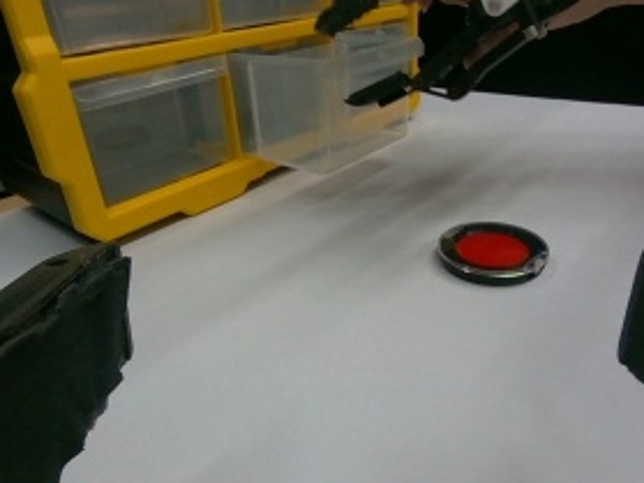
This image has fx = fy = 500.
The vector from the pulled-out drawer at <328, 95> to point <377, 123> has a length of 7.0 cm.
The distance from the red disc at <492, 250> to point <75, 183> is 25.2 cm.
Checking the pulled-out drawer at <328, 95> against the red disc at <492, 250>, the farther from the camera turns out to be the pulled-out drawer.
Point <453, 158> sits 44.7 cm from the camera.
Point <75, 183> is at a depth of 30.7 cm.
